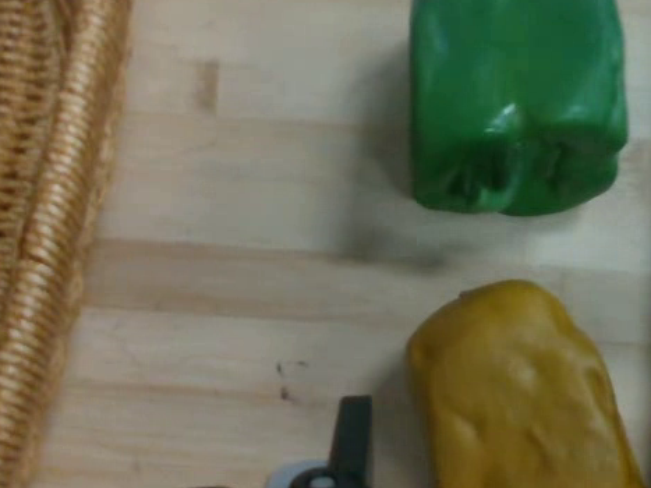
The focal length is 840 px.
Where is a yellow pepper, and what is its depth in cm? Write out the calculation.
Pixel: (535, 466)
Edges: (434, 458), (615, 405)
Apparent size = √((615 - 434)² + (458 - 405)²) = 189 px
Actual size ≈ 4.9 cm
Distance from the camera = focal length × actual size / apparent size = 840 × 4.9 / 189 = 21.8 cm
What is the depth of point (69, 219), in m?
0.259
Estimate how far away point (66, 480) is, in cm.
26.5
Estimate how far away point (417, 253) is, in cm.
27.8
